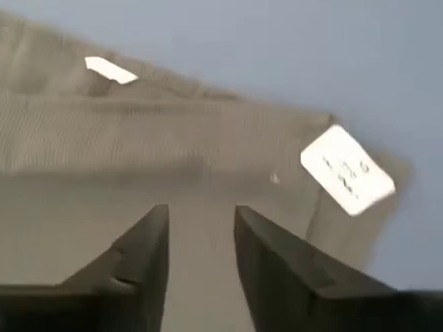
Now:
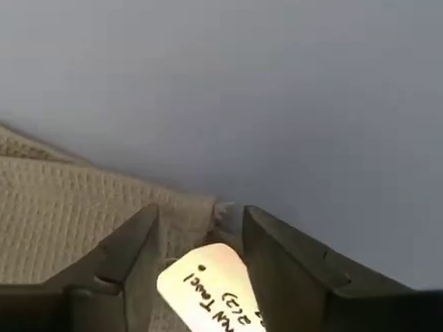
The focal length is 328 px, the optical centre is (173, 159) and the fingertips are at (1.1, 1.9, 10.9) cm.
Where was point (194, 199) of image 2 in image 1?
[319, 114]
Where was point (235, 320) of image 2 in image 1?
[349, 177]
